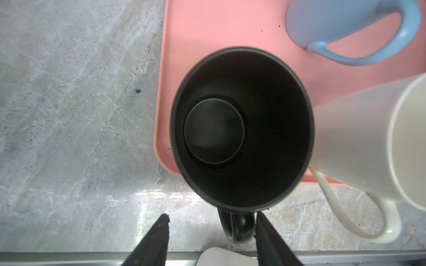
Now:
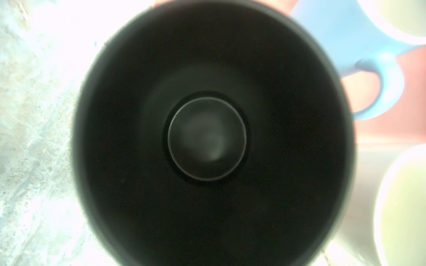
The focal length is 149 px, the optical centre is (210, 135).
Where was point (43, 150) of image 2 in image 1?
[49, 85]
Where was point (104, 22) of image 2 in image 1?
out of view
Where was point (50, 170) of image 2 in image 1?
[56, 107]
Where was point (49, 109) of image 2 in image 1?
[55, 41]
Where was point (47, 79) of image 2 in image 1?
[53, 8]
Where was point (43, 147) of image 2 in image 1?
[49, 82]
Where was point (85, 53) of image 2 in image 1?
out of view
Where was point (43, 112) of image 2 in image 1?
[48, 44]
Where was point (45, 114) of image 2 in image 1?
[51, 46]
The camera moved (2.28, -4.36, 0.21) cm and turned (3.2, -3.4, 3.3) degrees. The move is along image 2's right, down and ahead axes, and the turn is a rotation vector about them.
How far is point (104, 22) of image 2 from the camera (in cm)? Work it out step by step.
In image 1: out of view, so can't triangulate
Estimated depth ~ 16.7 cm
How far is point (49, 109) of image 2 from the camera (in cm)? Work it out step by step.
In image 1: (55, 41)
Lens distortion: small, but non-square pixels can throw off triangulation
Estimated depth ~ 15.9 cm
